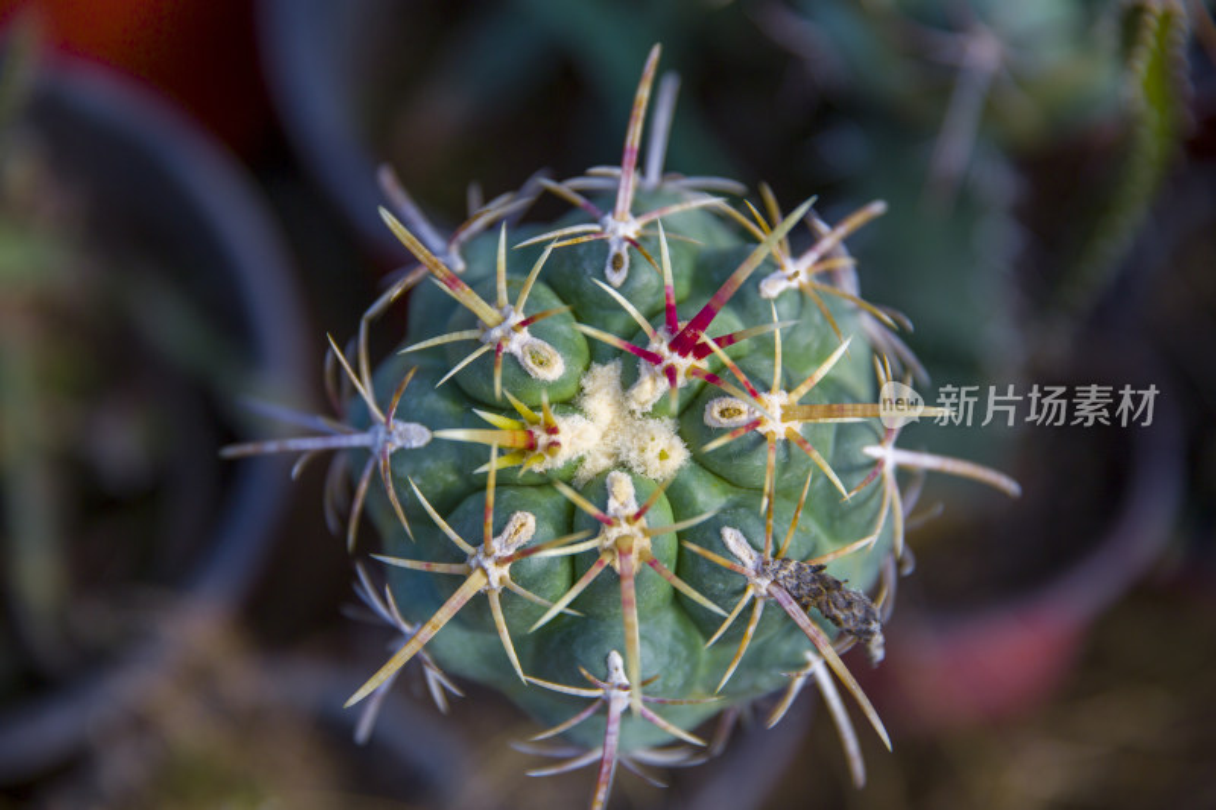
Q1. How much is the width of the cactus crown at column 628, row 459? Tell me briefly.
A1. Close to 7.9 cm.

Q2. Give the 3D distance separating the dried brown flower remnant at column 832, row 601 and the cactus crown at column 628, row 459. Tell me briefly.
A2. About 3.4 cm.

